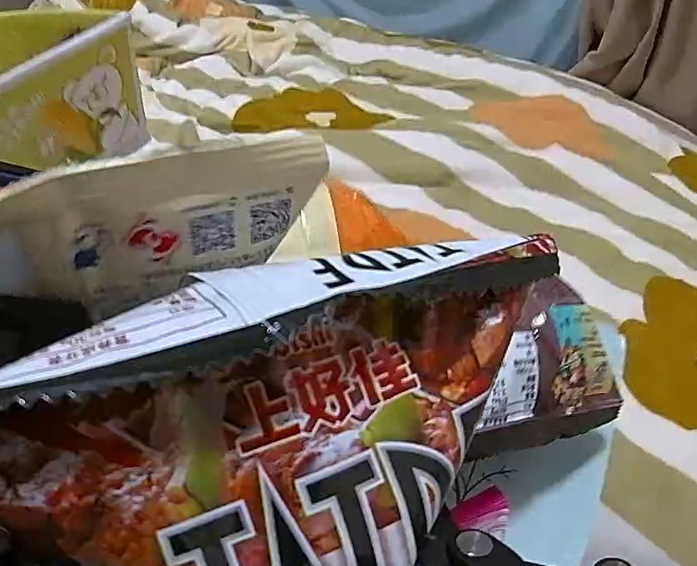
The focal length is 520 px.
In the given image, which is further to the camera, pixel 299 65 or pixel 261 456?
pixel 299 65

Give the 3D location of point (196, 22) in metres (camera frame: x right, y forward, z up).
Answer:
(-0.320, 1.046, 0.613)

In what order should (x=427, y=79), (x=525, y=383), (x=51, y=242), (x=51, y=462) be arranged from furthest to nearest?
(x=427, y=79)
(x=525, y=383)
(x=51, y=242)
(x=51, y=462)

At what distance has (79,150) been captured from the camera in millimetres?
328

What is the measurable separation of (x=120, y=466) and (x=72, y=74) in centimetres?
31.7

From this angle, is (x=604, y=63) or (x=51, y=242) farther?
(x=604, y=63)

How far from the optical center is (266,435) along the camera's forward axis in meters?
0.077

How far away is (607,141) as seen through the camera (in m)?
0.841

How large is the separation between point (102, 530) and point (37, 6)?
1557 millimetres

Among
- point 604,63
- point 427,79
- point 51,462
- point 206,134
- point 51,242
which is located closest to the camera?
point 51,462

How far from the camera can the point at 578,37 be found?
1.255 m

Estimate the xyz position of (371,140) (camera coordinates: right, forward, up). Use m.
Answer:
(0.040, 0.744, 0.209)

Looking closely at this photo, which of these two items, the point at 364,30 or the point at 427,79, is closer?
the point at 427,79

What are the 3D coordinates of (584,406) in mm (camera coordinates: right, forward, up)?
(100, 193, -48)

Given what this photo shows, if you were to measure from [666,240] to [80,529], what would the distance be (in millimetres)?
808

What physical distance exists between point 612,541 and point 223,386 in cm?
48.8

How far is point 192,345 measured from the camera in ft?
0.223

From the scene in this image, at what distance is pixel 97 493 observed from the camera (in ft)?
0.218

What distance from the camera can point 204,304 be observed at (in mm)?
80

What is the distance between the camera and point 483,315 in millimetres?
91

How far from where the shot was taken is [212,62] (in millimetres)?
1009

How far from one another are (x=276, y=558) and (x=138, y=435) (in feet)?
0.096

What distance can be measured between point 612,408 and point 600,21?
120.5cm
